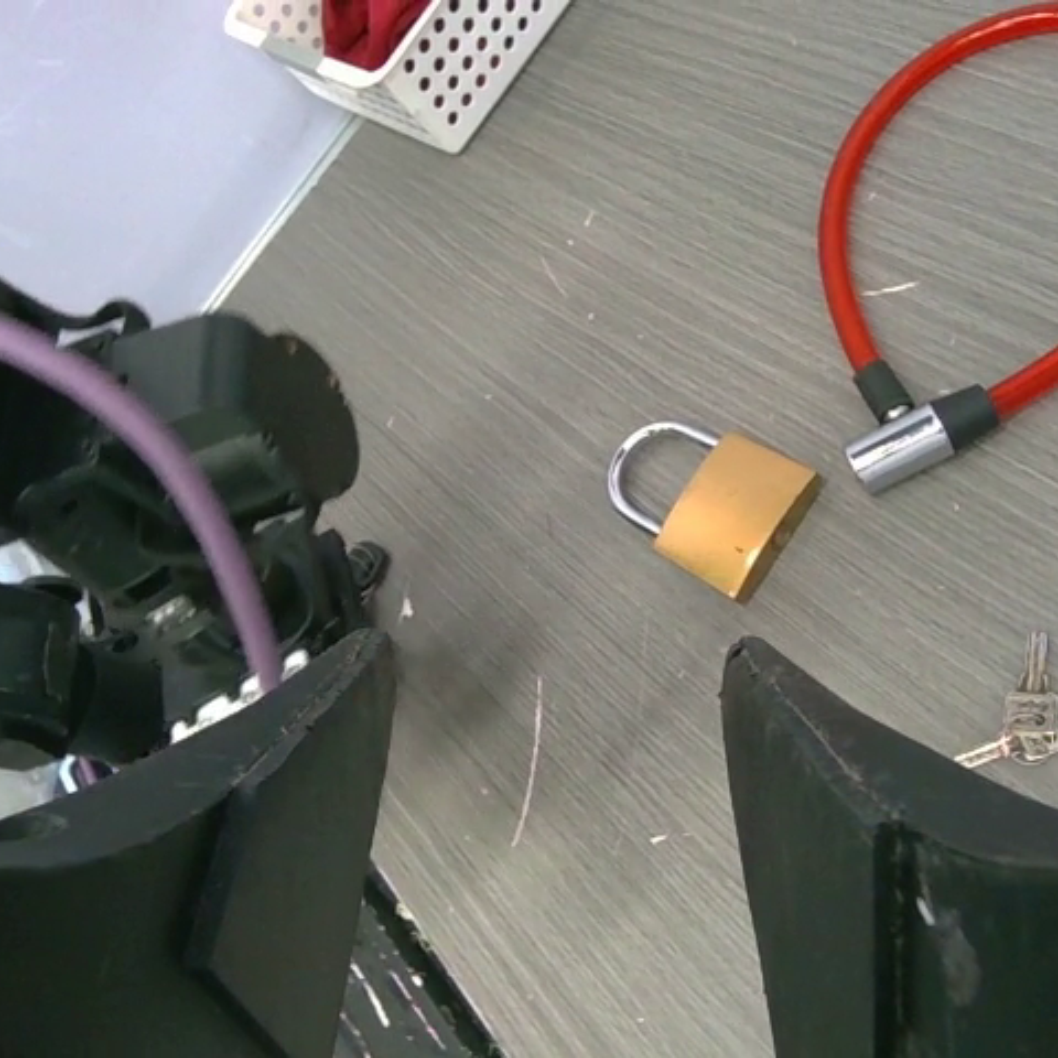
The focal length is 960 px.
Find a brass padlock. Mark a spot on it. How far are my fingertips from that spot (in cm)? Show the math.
Where the fingertips would meet: at (550, 656), depth: about 14.9 cm
Brass padlock: at (748, 497), depth: about 42.4 cm
Ahead = object depth - fingertip depth = 42.4 - 14.9 = 27.5 cm
Right of the fingertips: about 8.2 cm
Down from the fingertips: about -3.7 cm
Straight-line distance = sqrt(ahead^2 + right^2 + down^2) = sqrt(27.5^2 + 8.2^2 + (-3.7)^2) = 28.9 cm
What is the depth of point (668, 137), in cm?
54.0
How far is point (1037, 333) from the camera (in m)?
0.40
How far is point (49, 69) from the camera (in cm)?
63.2
